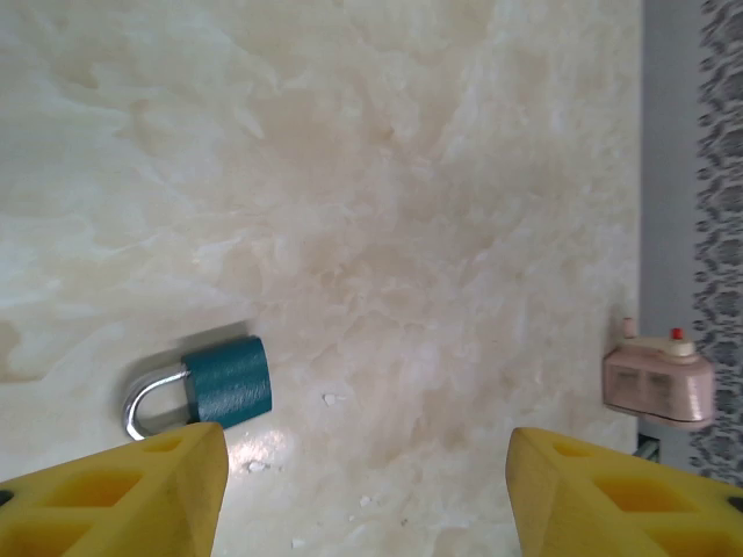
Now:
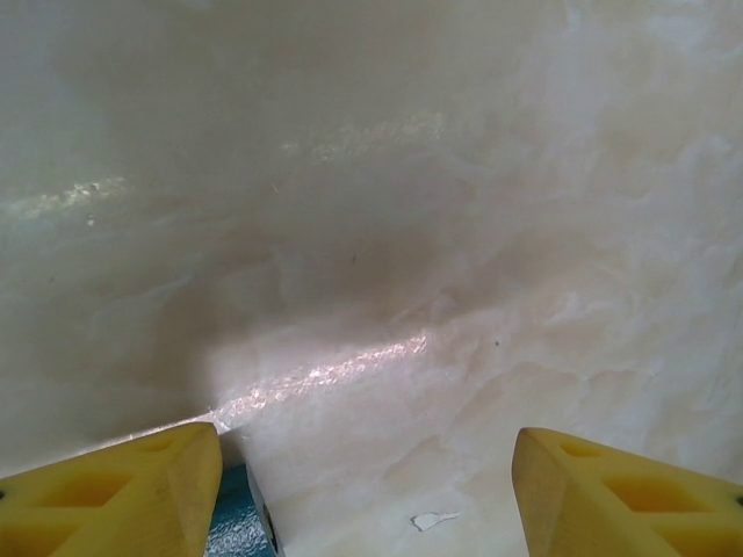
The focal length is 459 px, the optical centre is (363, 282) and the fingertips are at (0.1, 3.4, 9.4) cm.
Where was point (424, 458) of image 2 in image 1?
[329, 357]
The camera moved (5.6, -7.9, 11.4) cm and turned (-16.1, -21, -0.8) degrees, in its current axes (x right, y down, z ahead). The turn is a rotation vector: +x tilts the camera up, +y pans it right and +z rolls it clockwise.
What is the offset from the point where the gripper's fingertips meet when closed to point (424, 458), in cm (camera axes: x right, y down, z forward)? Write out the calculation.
In image 1: (329, 357)
Lens distortion: small
Corrected for the turn = (329, 357) rotated by (16.1, 21, 0.8) degrees = (502, 227)
Disparity in y = 227 − 458 = -231 px
Pixels from centre = 227 − 282 = -55 px
Depth = (focal length × move down − pixels from centre × move ahead) ÷ disparity = (459 × (-7.9) − (-55) × 11.4) ÷ (-231) = (-3626.1 − (-627)) ÷ (-231) = -2999.1 ÷ (-231) = 13.0 cm
Right of the camera = (x − centre x) × depth ÷ focal length = (424 − 363) × 13.0 ÷ 459 = 1.7 cm
Down from the camera = (y − centre y) × depth ÷ focal length = (458 − 282) × 13.0 ÷ 459 = 5.0 cm
From the fingertips = (right, down, depth) − fingertips = (1.7, 5.0, 13.0) − (0.1, 3.4, 9.4) = (1.6, 1.6, 3.6) cm
Would the fingertips close on that exact spot? no
